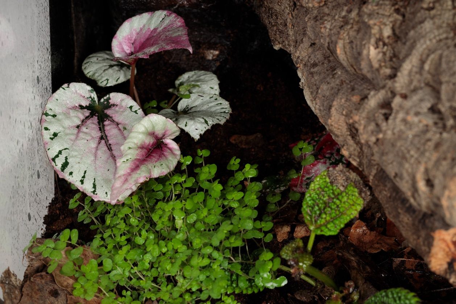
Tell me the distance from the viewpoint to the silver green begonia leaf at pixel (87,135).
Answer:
Approximately 303mm
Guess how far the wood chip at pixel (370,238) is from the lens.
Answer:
Approximately 306mm
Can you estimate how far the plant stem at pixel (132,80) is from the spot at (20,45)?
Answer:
Approximately 71mm
